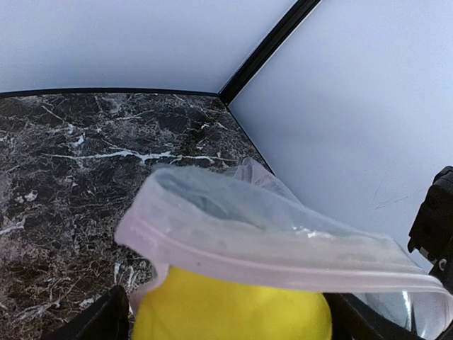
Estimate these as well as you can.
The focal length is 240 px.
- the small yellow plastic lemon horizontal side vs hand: left
